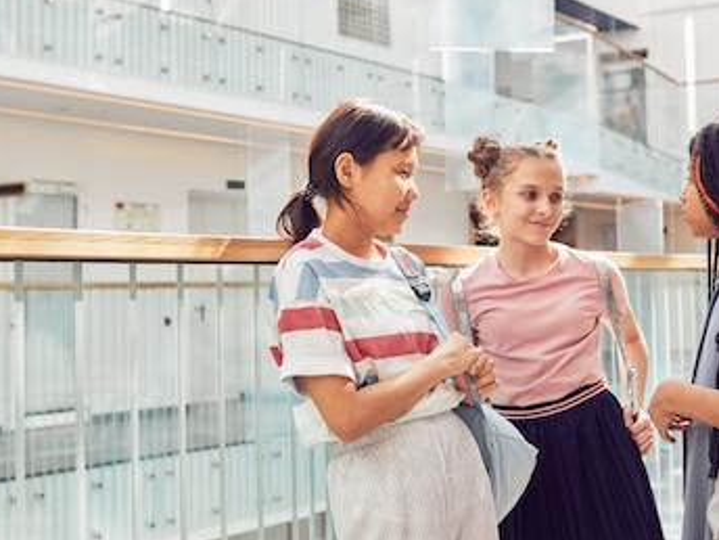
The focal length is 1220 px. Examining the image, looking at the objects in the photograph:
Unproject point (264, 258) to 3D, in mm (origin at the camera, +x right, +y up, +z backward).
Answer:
(-168, 21, -2162)

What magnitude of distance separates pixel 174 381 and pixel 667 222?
1508cm

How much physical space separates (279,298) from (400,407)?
23 centimetres

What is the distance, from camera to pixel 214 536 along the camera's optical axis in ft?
8.64

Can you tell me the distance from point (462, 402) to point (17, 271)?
2.25 ft

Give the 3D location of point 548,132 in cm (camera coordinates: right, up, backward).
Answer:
(205, 148, -1309)

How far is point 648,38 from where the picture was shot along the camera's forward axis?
20408 mm

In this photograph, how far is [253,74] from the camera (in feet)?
37.3

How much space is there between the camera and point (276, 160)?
15.8 ft

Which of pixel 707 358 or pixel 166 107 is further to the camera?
pixel 166 107

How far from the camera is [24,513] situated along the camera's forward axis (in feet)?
5.81

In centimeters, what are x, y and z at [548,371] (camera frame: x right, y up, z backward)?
(35, -19, -226)

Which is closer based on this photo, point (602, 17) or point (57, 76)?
point (57, 76)

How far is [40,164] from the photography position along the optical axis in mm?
10731

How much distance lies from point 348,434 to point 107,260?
0.48 m

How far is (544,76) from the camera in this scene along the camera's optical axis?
13.4 m

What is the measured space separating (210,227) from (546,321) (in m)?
10.5

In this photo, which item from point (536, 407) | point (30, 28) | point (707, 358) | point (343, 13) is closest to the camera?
point (707, 358)

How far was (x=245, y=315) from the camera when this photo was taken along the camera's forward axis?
2.30 m

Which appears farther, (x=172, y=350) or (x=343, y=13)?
(x=343, y=13)

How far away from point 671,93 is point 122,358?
14.9 metres

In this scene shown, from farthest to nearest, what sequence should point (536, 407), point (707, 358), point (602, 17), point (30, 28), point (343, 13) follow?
point (602, 17), point (343, 13), point (30, 28), point (536, 407), point (707, 358)

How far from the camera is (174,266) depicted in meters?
2.16
